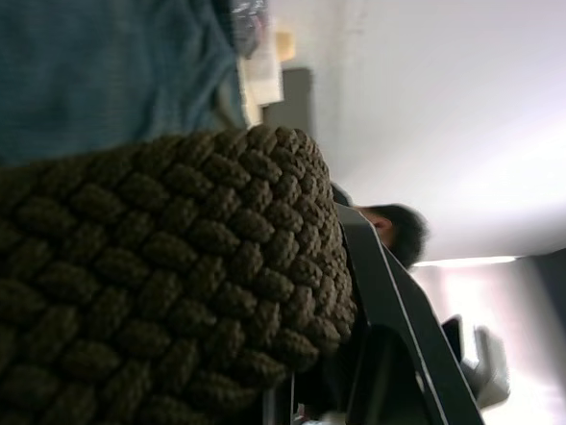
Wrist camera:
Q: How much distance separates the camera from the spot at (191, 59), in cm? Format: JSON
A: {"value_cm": 28.7}
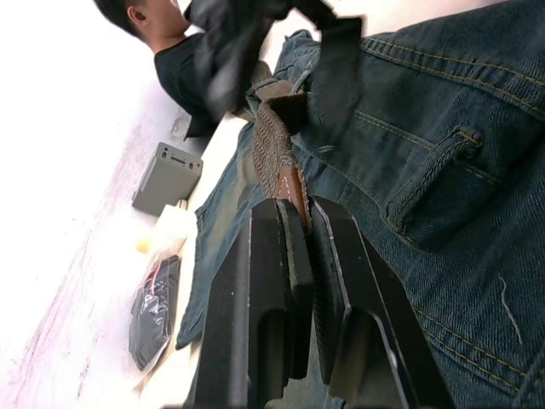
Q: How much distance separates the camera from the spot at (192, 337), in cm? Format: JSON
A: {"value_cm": 40.1}
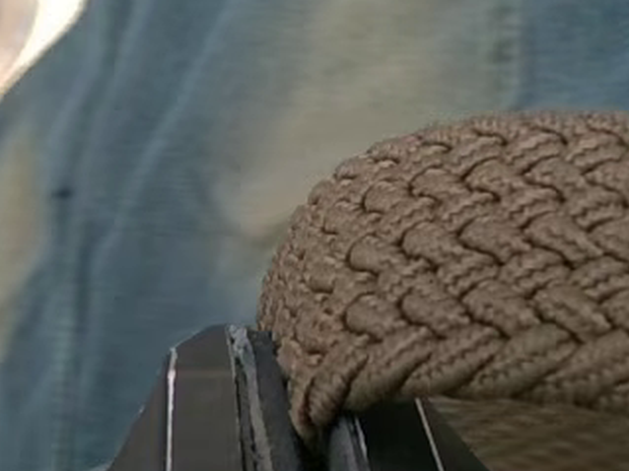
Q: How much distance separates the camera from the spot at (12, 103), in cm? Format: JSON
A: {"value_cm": 49.1}
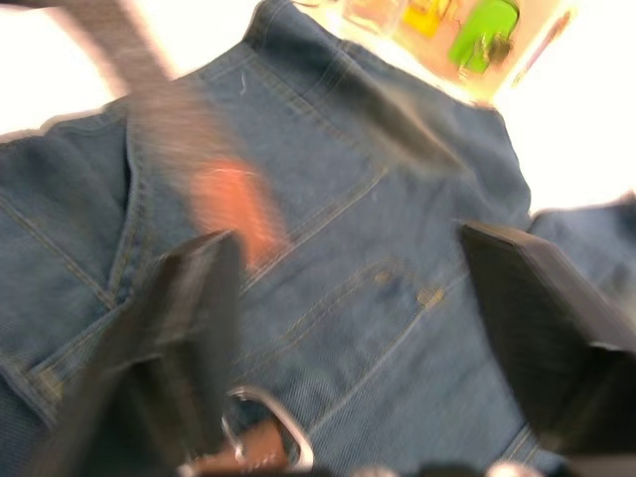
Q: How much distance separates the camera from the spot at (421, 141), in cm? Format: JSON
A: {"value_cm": 32.3}
